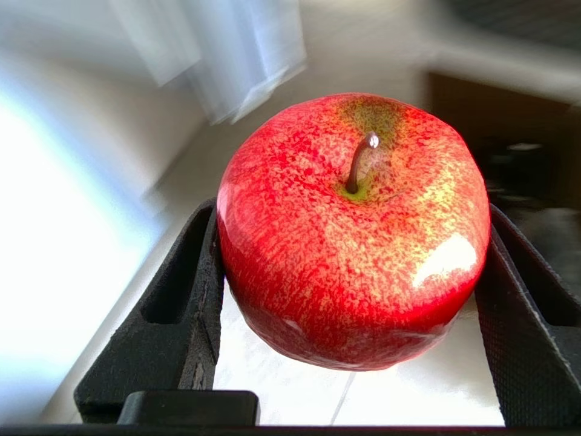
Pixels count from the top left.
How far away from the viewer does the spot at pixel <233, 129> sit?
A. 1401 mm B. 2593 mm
A
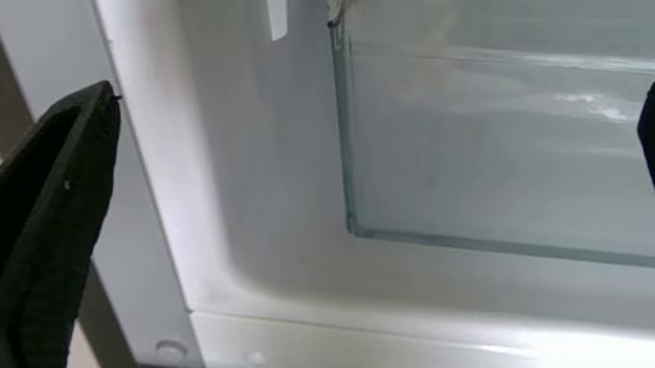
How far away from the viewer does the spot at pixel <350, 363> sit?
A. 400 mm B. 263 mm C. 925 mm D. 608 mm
B
